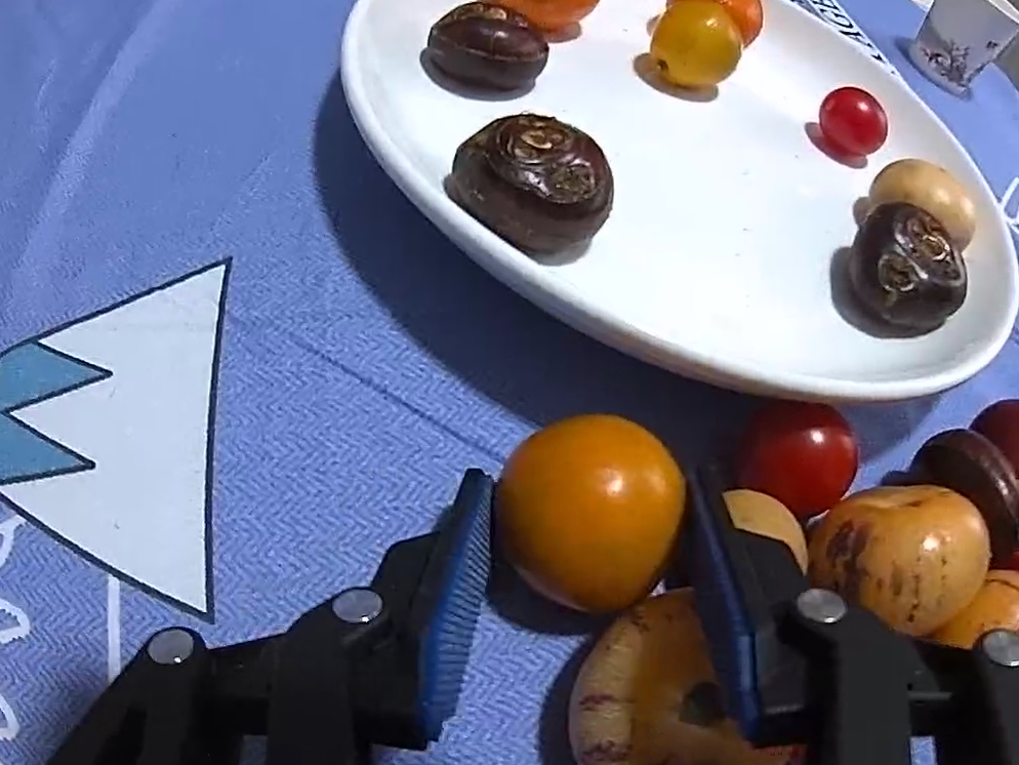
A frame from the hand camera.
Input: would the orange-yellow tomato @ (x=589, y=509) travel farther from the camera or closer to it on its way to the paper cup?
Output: Farther
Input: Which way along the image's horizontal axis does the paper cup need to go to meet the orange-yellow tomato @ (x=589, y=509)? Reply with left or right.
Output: Left
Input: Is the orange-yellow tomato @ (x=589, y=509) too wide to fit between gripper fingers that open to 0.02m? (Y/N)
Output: Y
